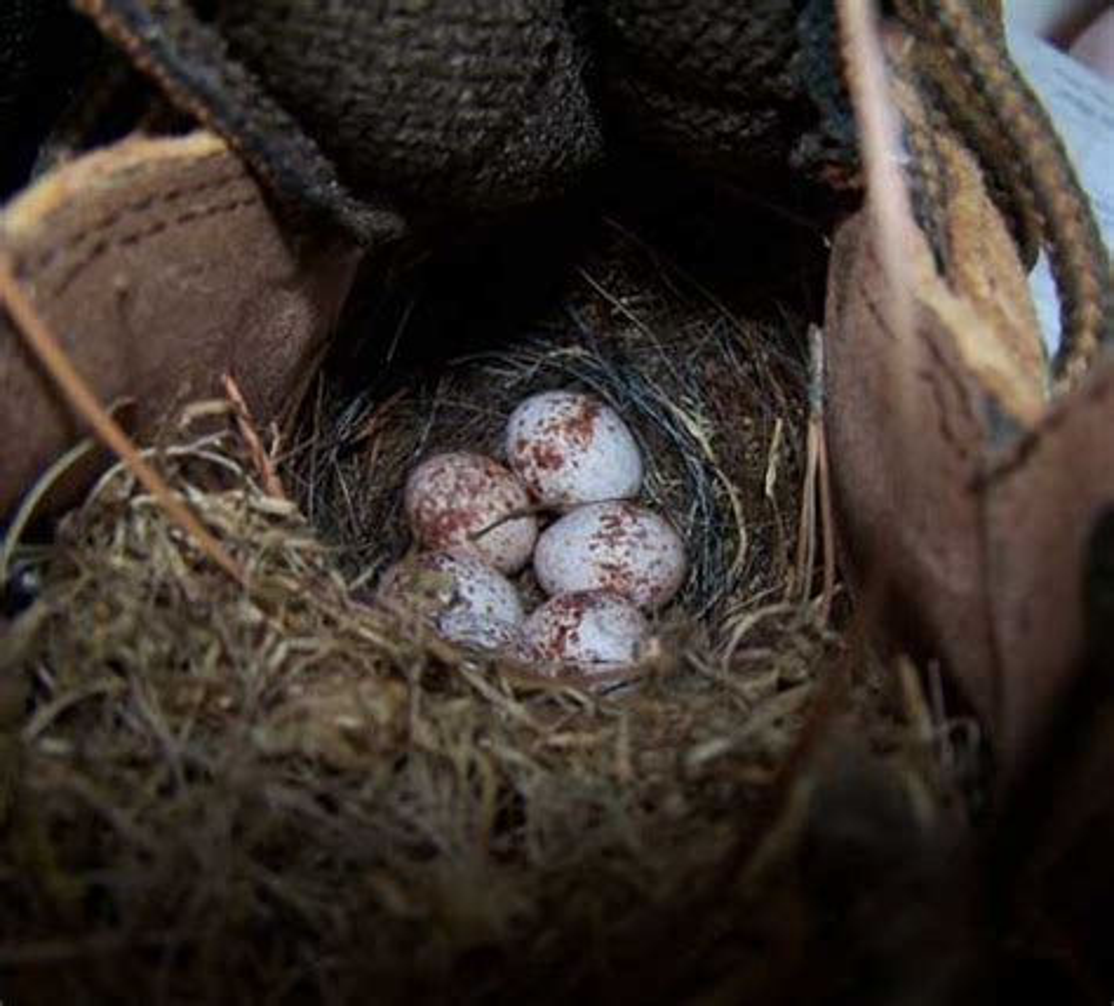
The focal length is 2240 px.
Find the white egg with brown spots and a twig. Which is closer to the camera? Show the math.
White egg with brown spots: pixel (612, 553), depth ≈ 28.2 cm
Twig: pixel (254, 440), depth ≈ 24.4 cm
Compare the depths: 24.4 < 28.2
Closer to the camera: twig
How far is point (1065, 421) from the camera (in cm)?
19.6
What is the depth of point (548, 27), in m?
0.23
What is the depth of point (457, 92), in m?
0.23
